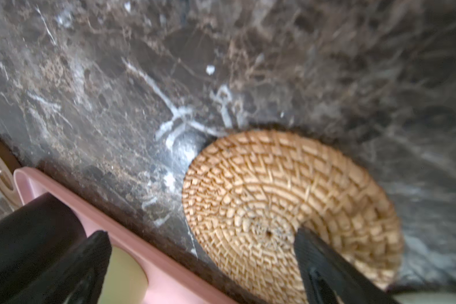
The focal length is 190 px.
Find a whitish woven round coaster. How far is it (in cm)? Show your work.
Pixel: (267, 183)
Endpoints: (194, 233), (385, 195)
Size in the image = √((385 − 194)² + (233 − 195)²) = 195 px
Physical size ≈ 10.3 cm
Depth = focal length × physical size / size in the image = 190 × 10.3 / 195 = 10.0 cm
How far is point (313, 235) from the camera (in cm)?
8.6
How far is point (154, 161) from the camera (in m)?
0.133
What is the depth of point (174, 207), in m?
0.141
